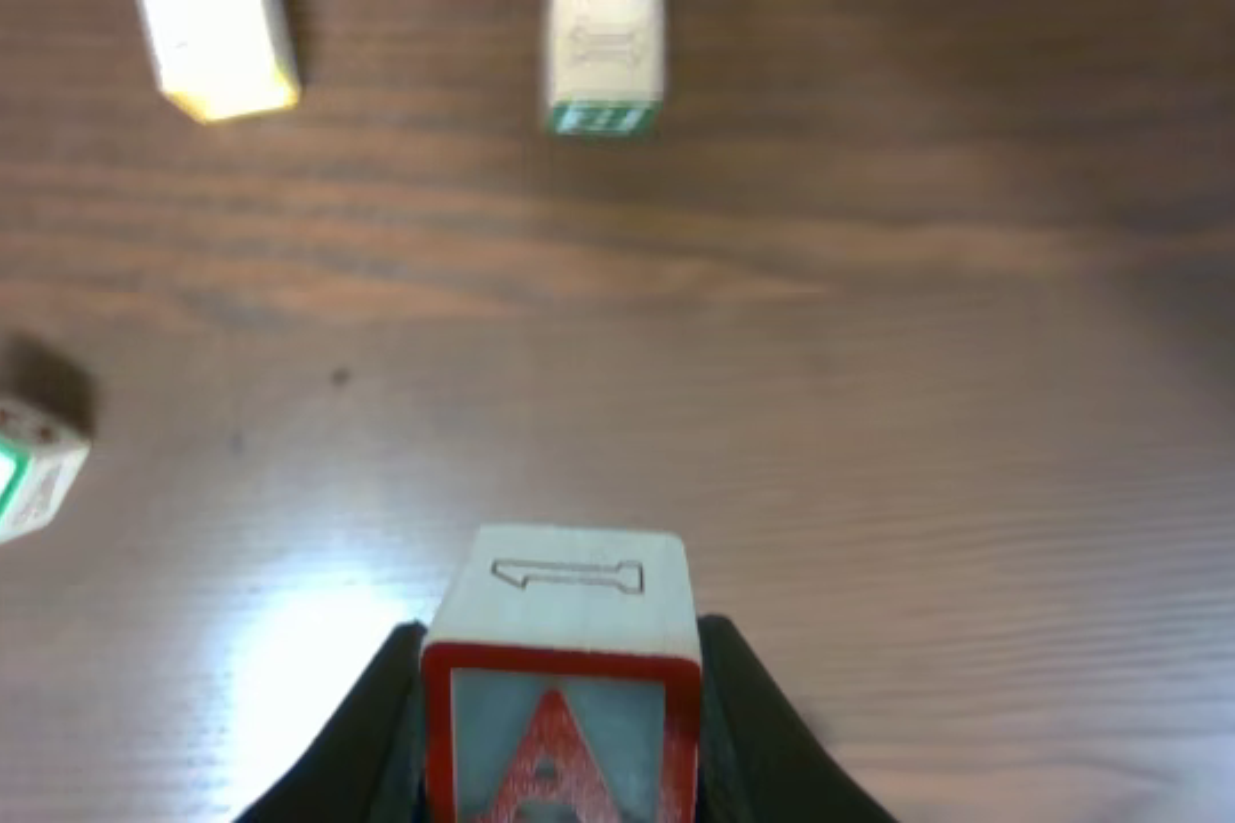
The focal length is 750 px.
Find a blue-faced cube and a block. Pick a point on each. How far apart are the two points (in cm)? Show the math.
Blue-faced cube: at (623, 110), depth ≈ 20.8 cm
Block: at (561, 652), depth ≈ 7.7 cm
Gap across the image ≈ 11.1 cm
Depth gap = 20.8 − 7.7 = 13.1 cm
Straight-line distance = √(gap across the image² + depth gap²) = √(11.1² + 13.1²) = 17.2 cm
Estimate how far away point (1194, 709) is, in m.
0.26
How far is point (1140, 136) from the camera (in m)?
0.24
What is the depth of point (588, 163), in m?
0.23
